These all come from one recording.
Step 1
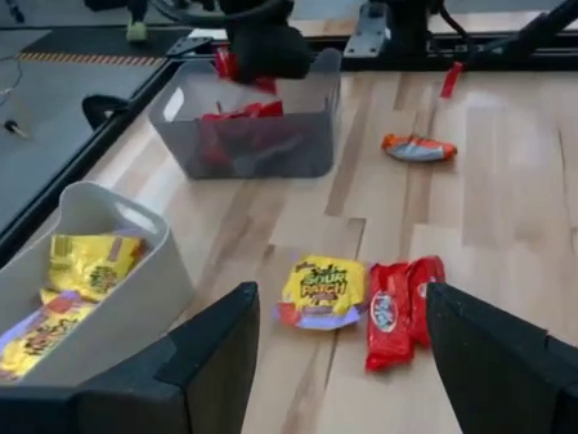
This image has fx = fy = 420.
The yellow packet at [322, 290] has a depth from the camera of 33.7 cm.
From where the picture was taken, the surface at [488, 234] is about 36.0 cm away.
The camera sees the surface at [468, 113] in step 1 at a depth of 48.3 cm.
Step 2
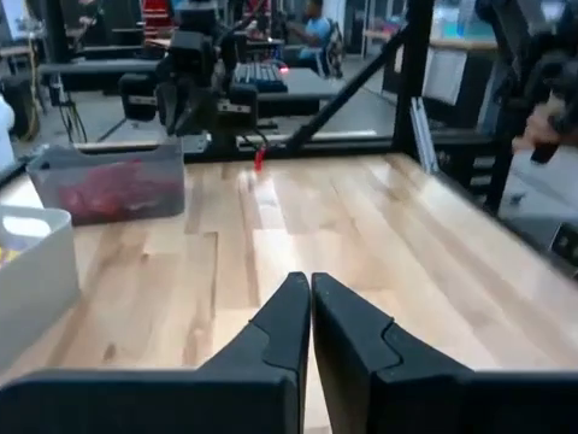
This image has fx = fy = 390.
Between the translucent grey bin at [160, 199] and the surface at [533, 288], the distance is 44.7 cm.
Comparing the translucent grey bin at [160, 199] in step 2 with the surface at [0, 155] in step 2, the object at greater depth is the surface at [0, 155] in step 2.
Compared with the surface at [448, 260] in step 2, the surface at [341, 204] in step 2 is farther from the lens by 13.3 cm.
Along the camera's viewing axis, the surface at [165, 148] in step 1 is 54.1 cm out.
